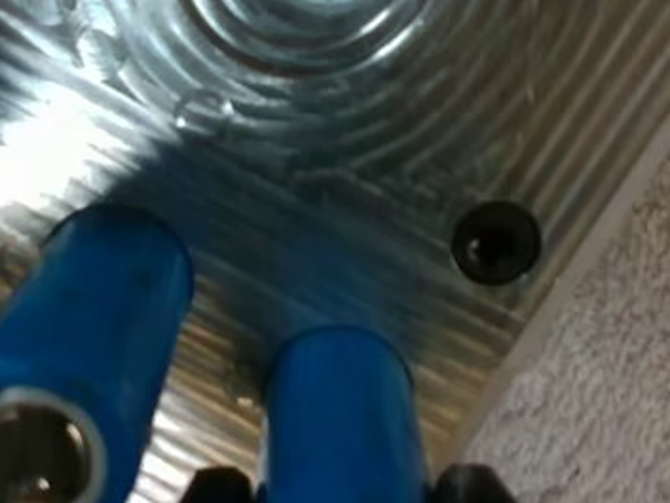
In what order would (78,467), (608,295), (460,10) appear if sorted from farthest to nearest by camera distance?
(608,295) > (460,10) > (78,467)

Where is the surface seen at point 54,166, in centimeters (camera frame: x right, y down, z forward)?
(-3.2, -1.0, 13.1)

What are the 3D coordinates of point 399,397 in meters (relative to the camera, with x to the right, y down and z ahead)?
(0.007, 0.015, 0.122)

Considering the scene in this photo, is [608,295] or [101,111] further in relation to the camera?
[608,295]

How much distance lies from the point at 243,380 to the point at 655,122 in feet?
0.185

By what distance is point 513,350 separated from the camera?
0.459 feet

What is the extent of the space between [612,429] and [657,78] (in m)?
0.091

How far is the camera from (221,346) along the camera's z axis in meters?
0.139

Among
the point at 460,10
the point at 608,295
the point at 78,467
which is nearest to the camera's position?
the point at 78,467

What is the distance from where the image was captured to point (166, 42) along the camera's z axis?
0.127 m

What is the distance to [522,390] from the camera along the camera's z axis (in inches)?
7.96

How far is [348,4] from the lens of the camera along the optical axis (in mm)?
127

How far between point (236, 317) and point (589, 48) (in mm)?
51

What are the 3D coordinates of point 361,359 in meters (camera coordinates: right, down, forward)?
(0.003, 0.012, 0.126)

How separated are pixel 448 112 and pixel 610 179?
2.0 cm

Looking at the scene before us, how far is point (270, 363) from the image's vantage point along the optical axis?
0.458 feet

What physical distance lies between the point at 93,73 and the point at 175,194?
1.7 cm

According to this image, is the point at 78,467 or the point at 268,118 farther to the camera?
the point at 268,118

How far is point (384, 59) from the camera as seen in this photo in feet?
0.422

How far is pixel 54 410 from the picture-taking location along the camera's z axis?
0.307 ft

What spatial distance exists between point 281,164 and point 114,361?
1.58 inches

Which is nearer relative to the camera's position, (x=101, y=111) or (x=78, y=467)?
(x=78, y=467)

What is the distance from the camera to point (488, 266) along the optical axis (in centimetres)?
13.7
